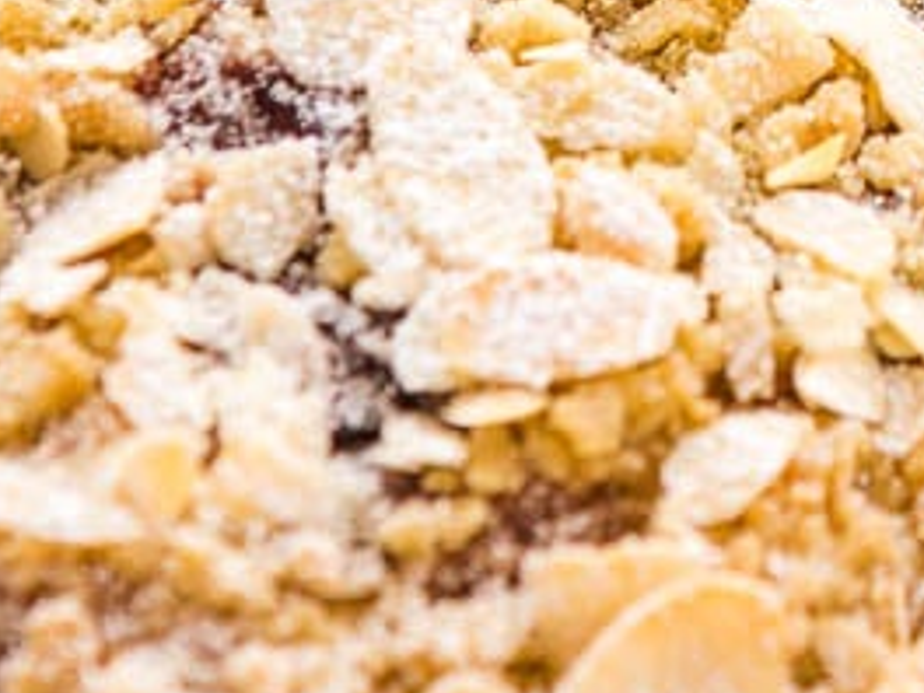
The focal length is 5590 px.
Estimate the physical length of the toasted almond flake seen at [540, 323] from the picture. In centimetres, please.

~1.9 centimetres

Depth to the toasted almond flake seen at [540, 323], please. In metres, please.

~0.346 metres

